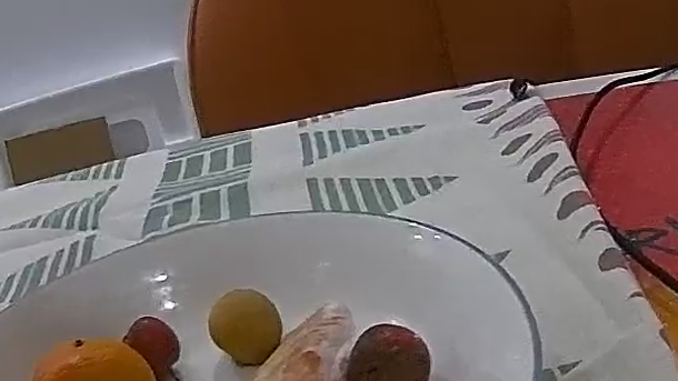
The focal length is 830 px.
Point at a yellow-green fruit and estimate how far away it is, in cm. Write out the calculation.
Position in the image: (241, 323)
Endpoints: (222, 349), (270, 301)
Span in the image = √((270 − 222)² + (349 − 301)²) = 68 px
True span ≈ 2.4 cm
Depth = focal length × true span / span in the image = 830 × 2.4 / 68 = 29.3 cm
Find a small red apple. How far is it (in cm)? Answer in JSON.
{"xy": [149, 333], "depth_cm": 29.8}
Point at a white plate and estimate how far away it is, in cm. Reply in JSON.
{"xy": [389, 269], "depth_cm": 28.8}
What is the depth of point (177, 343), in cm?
30.4
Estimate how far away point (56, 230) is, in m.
0.471
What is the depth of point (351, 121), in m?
0.520
